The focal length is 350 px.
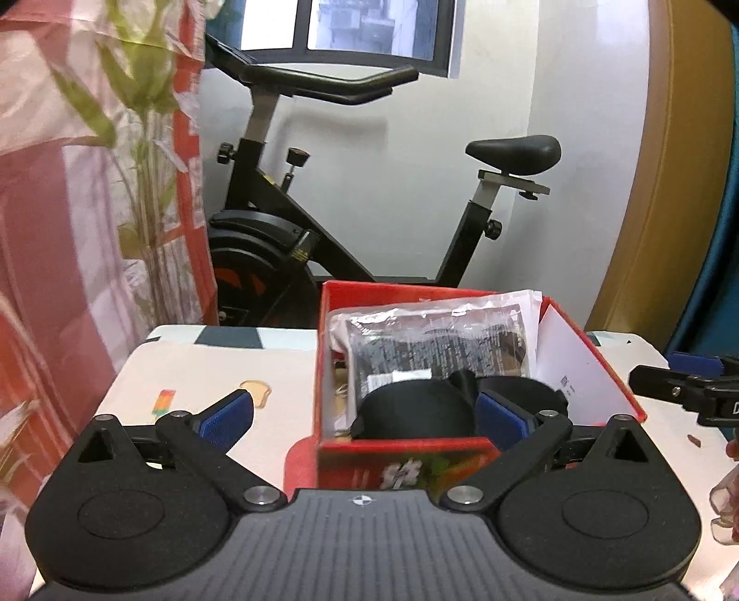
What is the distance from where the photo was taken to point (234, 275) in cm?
84.6

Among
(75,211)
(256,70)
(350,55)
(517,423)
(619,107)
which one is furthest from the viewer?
(350,55)

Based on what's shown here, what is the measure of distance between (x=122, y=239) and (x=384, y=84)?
1.530 feet

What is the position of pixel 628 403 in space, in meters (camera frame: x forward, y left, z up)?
(0.260, -0.261, -0.092)

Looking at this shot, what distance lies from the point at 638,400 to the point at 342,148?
0.998 m

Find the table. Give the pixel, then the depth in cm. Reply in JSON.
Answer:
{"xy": [194, 370], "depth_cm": 41.8}

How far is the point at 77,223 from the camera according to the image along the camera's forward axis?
277 millimetres

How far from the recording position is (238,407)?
0.383ft

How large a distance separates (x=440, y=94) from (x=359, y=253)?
1.952 ft

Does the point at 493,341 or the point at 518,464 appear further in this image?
the point at 493,341

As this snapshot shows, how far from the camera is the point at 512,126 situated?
0.946 m

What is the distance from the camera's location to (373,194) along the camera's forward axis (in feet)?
3.458

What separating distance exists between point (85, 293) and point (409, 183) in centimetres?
95.2

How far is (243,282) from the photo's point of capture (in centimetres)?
85.8

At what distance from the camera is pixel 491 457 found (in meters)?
0.224

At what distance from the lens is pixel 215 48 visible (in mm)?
501

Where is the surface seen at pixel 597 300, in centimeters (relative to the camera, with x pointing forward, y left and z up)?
(66.0, -53.1, 2.6)
